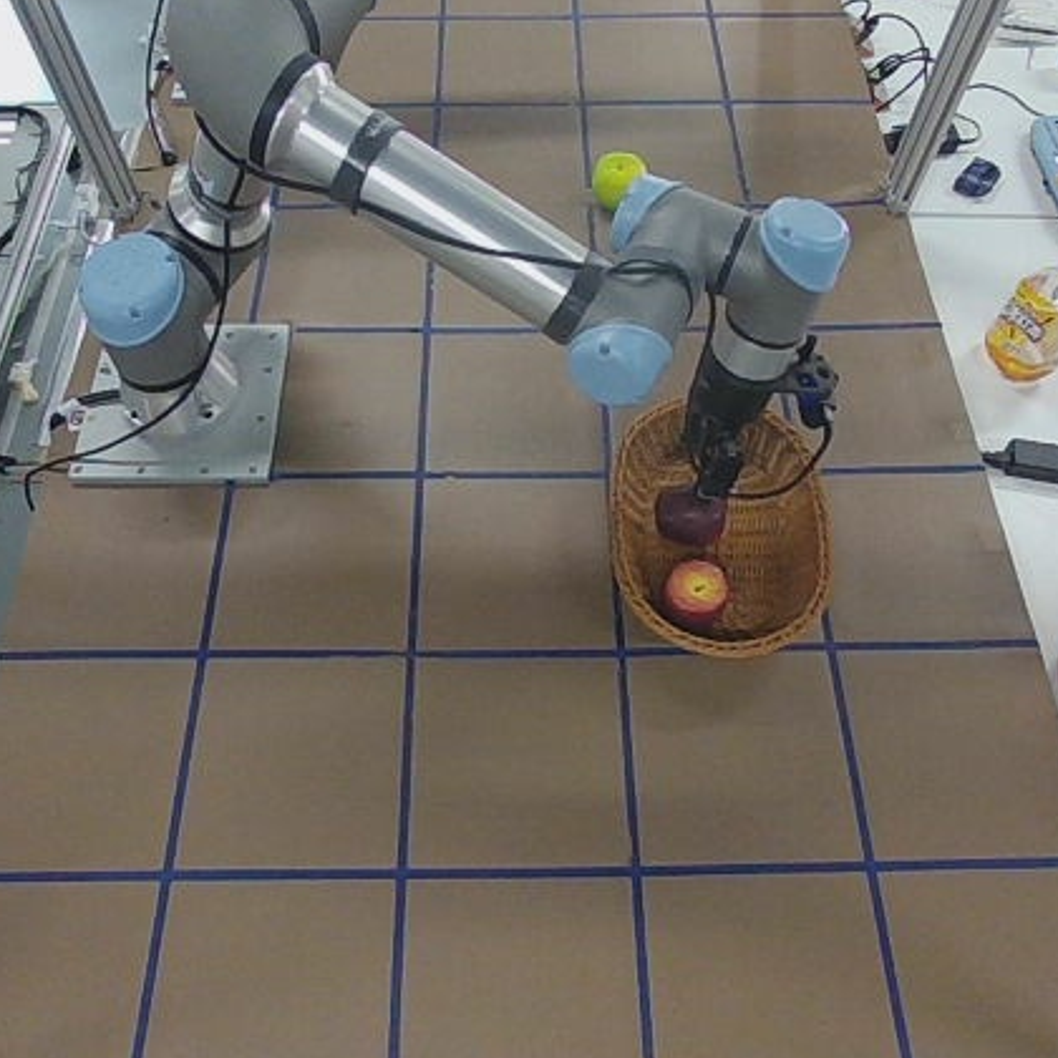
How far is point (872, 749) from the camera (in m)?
1.001
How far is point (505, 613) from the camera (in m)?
1.084
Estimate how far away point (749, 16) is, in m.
1.646
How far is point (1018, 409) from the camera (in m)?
1.315
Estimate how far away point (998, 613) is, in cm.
107.9
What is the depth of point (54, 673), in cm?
105.0
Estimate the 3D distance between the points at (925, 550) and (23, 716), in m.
1.058
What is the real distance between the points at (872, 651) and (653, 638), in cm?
24.8
